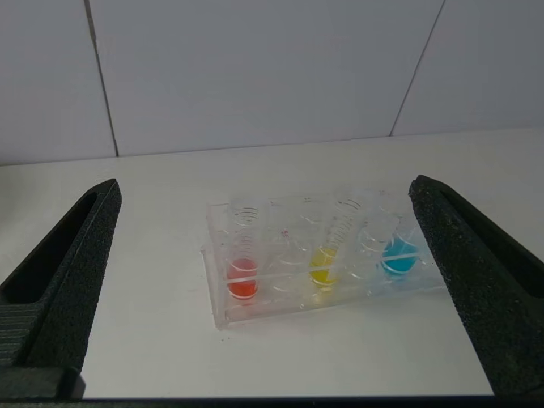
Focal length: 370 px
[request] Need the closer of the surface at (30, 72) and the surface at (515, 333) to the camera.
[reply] The nearer one is the surface at (515, 333).
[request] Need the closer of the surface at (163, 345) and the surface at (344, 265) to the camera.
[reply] The nearer one is the surface at (163, 345).
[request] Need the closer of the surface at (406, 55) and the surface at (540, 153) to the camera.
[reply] The nearer one is the surface at (406, 55).
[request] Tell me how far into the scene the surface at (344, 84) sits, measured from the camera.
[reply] 490 millimeters from the camera.
